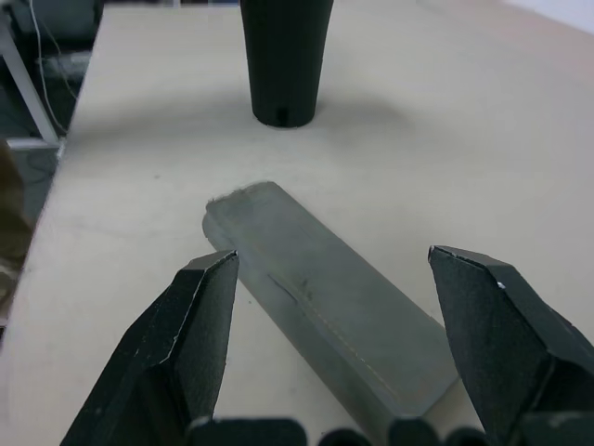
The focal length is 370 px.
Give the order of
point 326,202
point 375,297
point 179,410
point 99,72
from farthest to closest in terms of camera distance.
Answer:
point 99,72 > point 326,202 > point 375,297 > point 179,410

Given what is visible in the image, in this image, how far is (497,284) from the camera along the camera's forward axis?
7.2 centimetres

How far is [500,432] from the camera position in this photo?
0.228 ft

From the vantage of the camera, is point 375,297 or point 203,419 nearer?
point 203,419

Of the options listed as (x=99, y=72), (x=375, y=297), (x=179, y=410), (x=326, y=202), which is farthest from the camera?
(x=99, y=72)

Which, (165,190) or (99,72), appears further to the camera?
(99,72)

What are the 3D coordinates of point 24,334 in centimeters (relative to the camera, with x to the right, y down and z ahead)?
(-12.9, 5.4, 17.4)

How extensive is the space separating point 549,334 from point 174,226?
0.675ft

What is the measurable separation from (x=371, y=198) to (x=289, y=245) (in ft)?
0.303

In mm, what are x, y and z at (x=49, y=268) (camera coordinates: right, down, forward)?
(-136, 25, 203)

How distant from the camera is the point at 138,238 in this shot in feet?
0.726

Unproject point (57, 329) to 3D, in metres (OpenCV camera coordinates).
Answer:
(-0.115, 0.052, 0.177)

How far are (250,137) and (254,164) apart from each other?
4.1 centimetres

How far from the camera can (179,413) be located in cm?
6.4

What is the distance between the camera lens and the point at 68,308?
186 mm

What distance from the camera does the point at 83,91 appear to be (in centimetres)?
35.4

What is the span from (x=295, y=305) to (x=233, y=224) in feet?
0.195

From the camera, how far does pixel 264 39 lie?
0.271m

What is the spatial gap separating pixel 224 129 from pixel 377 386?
243 millimetres

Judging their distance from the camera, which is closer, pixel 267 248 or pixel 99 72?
pixel 267 248

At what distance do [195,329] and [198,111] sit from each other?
0.296m

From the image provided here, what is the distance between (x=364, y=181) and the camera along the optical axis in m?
0.269

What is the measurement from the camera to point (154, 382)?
60 mm
